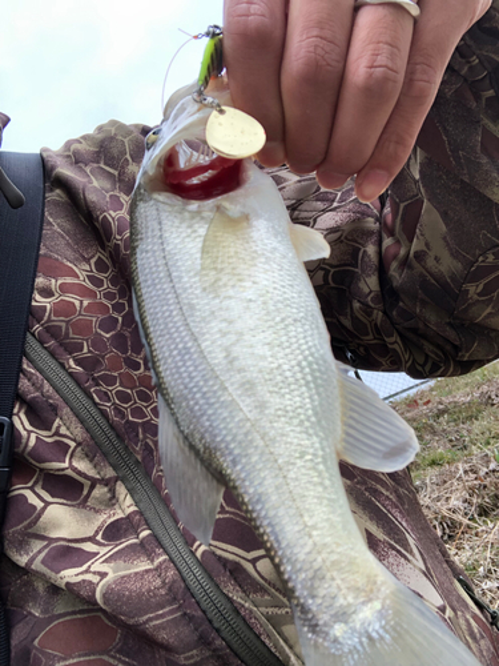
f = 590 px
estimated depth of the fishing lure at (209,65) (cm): 19.9
